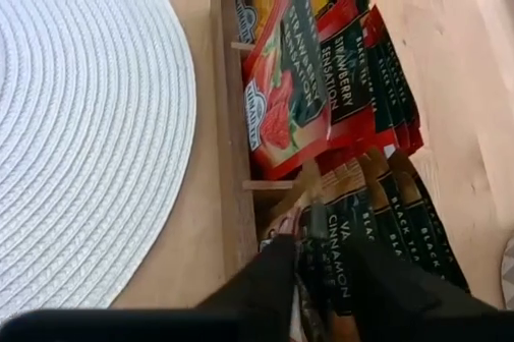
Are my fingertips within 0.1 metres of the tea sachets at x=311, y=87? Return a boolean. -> true
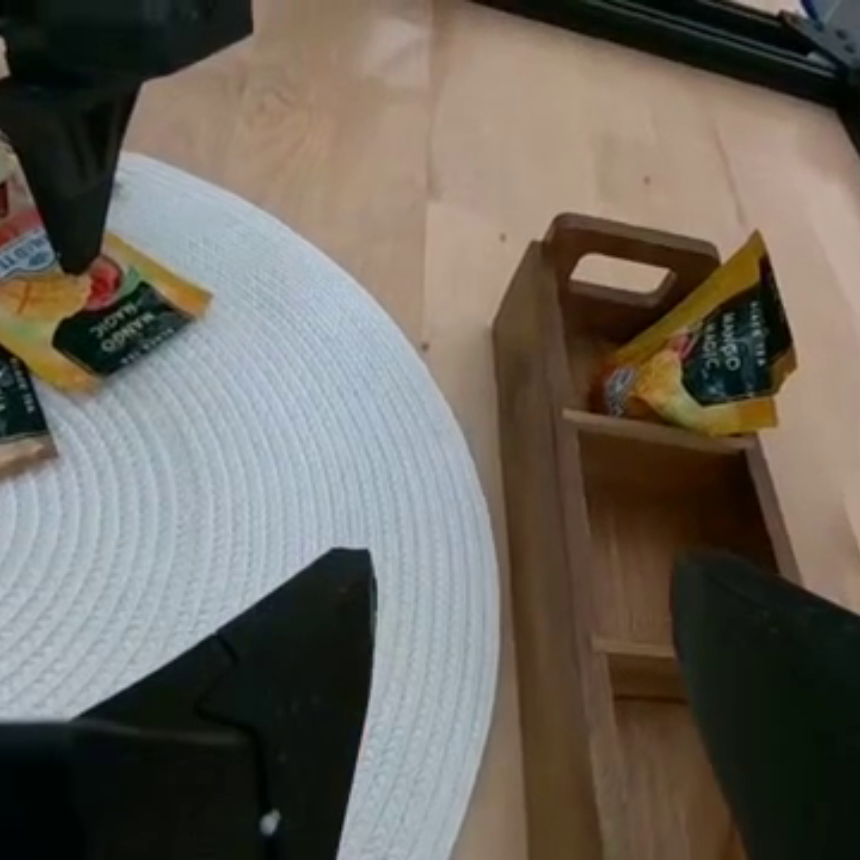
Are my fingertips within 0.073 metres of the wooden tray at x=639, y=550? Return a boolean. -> false
